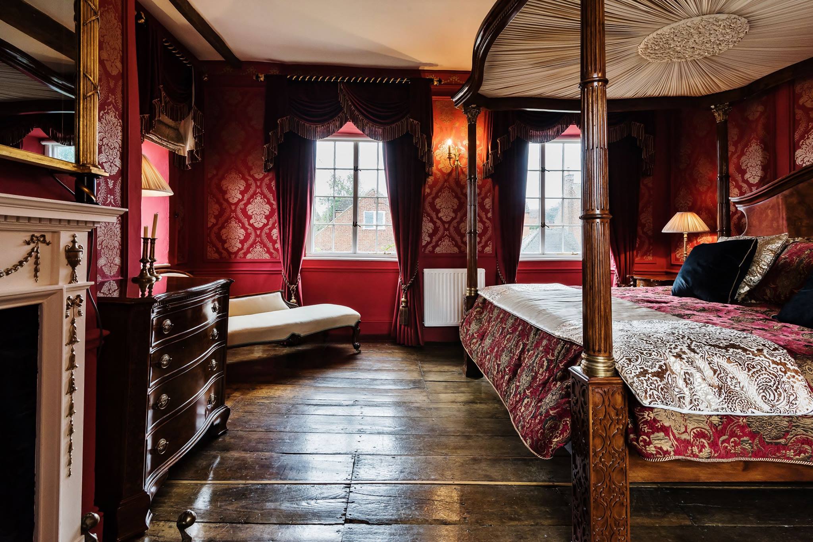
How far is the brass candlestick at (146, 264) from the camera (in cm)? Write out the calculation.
Endpoints: (142, 237), (144, 291)
Real span ≈ 21.5 cm
Span in the image = √((144 - 142)² + (291 - 237)²) = 54 px
Focal length ≈ 410 px
Depth = focal length · real span / span in the image = 410 · 21.5 / 54 = 163.2 cm
